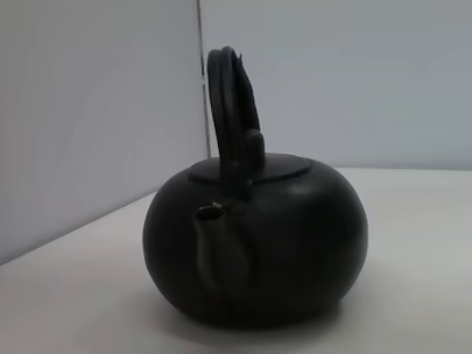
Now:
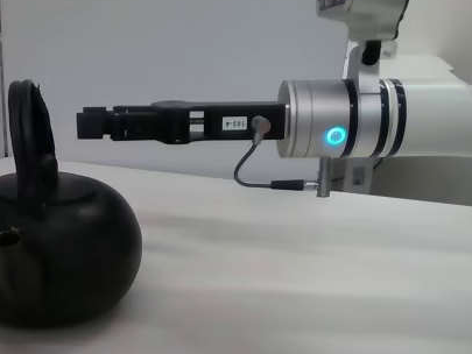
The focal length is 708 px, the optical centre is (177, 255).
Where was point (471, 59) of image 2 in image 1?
out of view
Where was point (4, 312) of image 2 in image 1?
[209, 310]
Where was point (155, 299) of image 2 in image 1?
[386, 298]
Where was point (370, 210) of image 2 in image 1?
out of view
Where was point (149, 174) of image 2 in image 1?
[366, 171]
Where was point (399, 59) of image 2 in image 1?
out of view
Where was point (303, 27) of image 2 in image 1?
out of view
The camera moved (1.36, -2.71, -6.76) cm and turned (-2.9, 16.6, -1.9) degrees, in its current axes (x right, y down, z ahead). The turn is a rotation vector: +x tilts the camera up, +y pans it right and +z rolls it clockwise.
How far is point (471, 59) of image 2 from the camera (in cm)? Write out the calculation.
Match in image 1: out of view, so can't triangulate
Estimated depth: about 245.6 cm
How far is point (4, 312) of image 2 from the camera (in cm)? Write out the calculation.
Match in image 1: (209, 310)
Lens distortion: small
With the camera's turn undone = (209, 310) rotated by (2.9, -16.6, 1.9) degrees = (-1, 272)
Parallax in y = 272 - 312 = -40 px
Pixels from centre = 272 - 255 = 17 px
Depth = (focal length * move down - pixels from centre * move ahead) / parallax = (708 * (-2.71) - 17 * (-6.76)) / (-40) = (-1918.68 - (-114.92)) / (-40) = -1803.76 / (-40) = 45.1 cm
